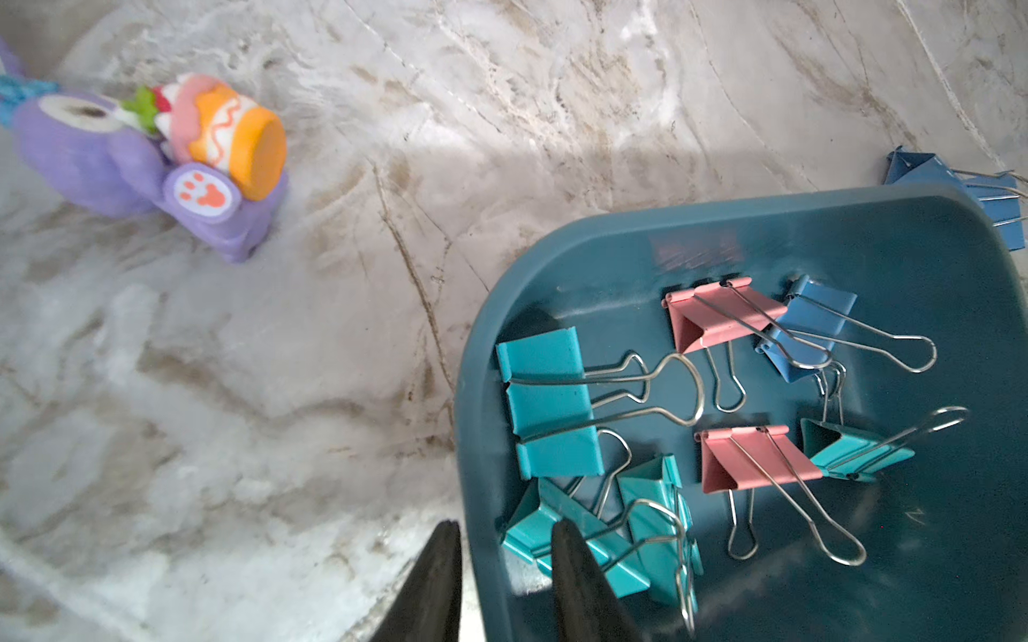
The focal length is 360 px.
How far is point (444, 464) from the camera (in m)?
0.139
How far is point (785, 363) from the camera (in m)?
0.181
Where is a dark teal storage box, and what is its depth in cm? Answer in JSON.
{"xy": [905, 246], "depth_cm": 16.2}
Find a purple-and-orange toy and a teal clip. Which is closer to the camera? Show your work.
Purple-and-orange toy: pixel (183, 150), depth ≈ 9.4 cm
Teal clip: pixel (544, 506), depth ≈ 12.7 cm
Compare the depths: 9.4 < 12.7
Closer: purple-and-orange toy
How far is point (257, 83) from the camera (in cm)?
13.3
